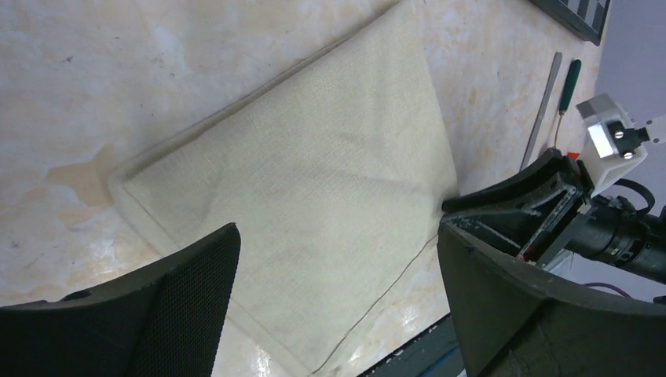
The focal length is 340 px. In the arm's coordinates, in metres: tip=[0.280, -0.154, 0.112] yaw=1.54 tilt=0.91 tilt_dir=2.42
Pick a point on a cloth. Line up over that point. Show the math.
Cloth: pixel (317, 165)
Going straight down, the gripper lands at: (243, 192)
Offset right in the picture ≈ 0.060 m
Offset up in the picture ≈ 0.014 m
Picture right, in the arm's axes = (cos(yaw), sin(yaw)) = (cos(1.54), sin(1.54)) = (0.031, 1.000)
Picture up, in the arm's axes = (-sin(yaw), cos(yaw)) = (-1.000, 0.031)
Move = offset right × picture right + offset up × picture up = 0.060 × (0.031, 1.000) + 0.014 × (-1.000, 0.031) = (-0.012, 0.060) m
New position = tip + move = (0.280, -0.154) + (-0.012, 0.060) = (0.268, -0.094) m
Length of the move = √((-0.012)² + 0.060²) = 0.061 m
Lined up already (within 0.02 m)? 0.061 ≥ 0.02, so no
